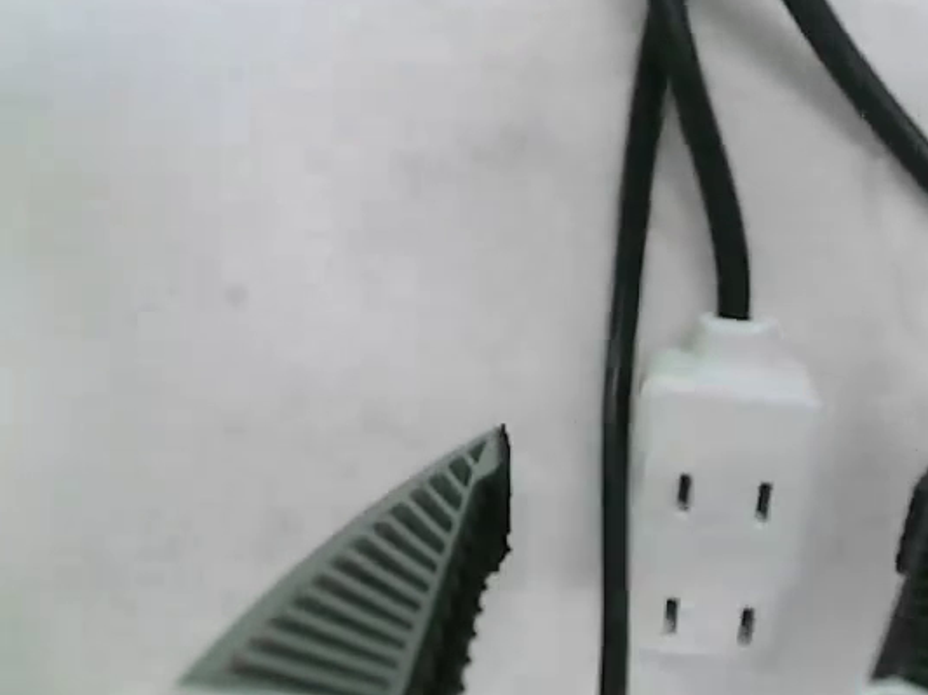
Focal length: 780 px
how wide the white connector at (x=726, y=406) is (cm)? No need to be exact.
around 3 centimetres
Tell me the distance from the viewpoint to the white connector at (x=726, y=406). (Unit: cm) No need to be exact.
around 12 centimetres
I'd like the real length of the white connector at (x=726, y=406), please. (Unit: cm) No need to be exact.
around 6 centimetres
